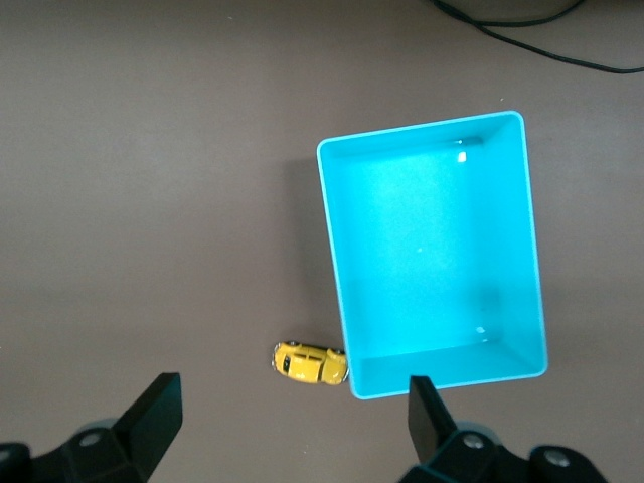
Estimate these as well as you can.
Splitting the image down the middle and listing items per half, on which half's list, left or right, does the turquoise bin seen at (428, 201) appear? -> Right
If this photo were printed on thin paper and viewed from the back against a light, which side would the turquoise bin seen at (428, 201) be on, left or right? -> Left
